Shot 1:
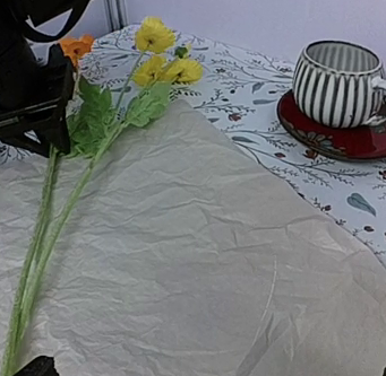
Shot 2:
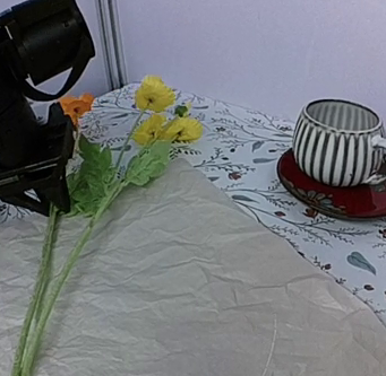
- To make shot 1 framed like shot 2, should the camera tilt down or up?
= up
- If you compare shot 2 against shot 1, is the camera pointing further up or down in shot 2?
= up
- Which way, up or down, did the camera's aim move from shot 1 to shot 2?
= up
